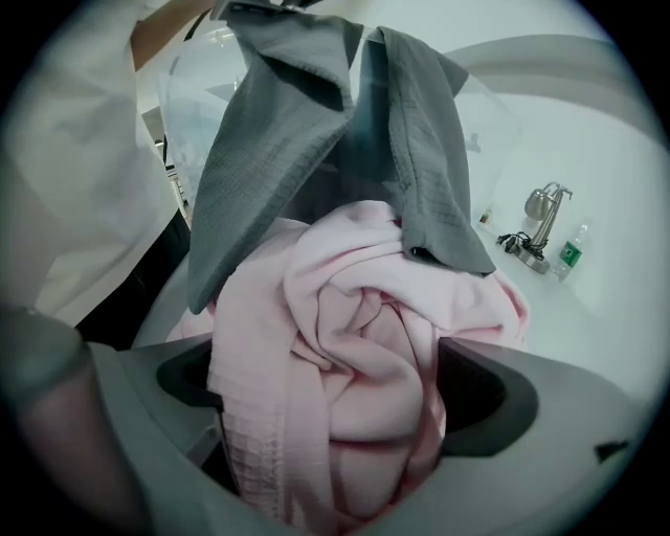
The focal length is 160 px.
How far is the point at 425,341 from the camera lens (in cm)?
7.8
